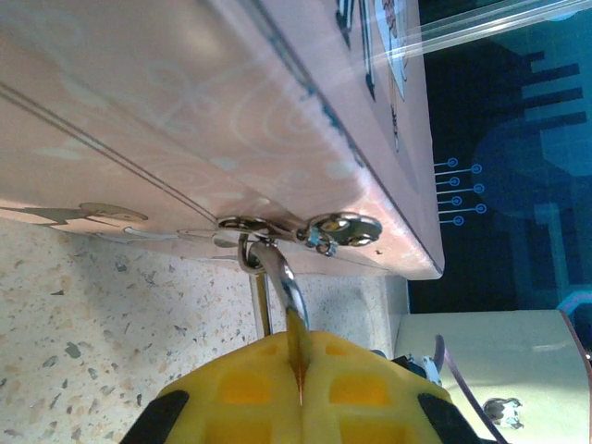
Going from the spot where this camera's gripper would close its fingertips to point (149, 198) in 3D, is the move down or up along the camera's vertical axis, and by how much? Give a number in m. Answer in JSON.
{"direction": "up", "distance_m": 0.038}

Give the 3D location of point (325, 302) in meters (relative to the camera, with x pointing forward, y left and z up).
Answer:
(0.264, -0.021, -0.059)

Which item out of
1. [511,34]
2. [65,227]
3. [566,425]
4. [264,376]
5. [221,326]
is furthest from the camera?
[511,34]

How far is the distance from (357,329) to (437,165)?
0.46 metres

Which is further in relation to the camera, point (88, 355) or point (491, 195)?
point (491, 195)

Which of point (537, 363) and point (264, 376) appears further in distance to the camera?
point (537, 363)

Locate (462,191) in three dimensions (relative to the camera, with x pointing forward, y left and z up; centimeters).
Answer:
(65.7, -30.6, 5.4)

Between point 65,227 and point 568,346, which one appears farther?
point 568,346

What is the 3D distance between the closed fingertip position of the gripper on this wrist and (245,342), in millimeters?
82

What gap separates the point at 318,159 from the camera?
0.05 metres

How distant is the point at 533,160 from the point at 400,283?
32.4 centimetres

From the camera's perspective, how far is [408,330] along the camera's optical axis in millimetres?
498

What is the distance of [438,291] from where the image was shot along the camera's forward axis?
65.3cm

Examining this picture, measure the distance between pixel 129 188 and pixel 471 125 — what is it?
72.2 centimetres

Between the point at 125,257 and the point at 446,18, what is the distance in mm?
760

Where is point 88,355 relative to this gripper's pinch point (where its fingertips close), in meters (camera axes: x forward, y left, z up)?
(0.006, 0.059, -0.003)

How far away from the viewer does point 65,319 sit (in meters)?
0.09

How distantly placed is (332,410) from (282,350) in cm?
2.4

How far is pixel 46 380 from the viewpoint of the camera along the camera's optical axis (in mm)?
89

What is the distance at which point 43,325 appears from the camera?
0.09 metres

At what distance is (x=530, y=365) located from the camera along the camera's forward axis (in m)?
0.40

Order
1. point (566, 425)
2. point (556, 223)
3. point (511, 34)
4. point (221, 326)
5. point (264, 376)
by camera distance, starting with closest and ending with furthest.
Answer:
point (264, 376)
point (221, 326)
point (566, 425)
point (556, 223)
point (511, 34)

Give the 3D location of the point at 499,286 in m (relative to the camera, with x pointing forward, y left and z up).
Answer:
(0.612, -0.349, -0.111)

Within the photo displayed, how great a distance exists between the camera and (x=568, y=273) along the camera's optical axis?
57.2cm

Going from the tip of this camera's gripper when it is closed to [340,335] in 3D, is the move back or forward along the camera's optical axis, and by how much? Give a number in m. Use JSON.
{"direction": "forward", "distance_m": 0.195}

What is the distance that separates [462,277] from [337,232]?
0.64 metres

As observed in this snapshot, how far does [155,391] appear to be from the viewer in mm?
119
